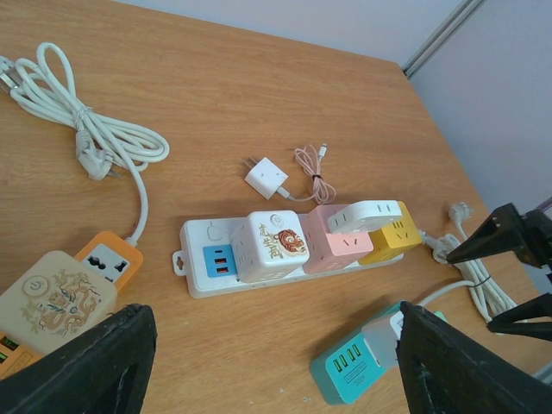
Measured only along the gripper's pointing direction, how far away from the fingertips is the white wall adapter located at column 363, row 216 (cm)? Round it.
Answer:
20 centimetres
What's the remaining forward stroke to the white power strip (cm)? Round it.
Answer:
23 centimetres
How far to the left or right of where the gripper is pointing is the white wall adapter located at column 363, row 216 (cm)? Round it.
Answer:
right: 8 centimetres
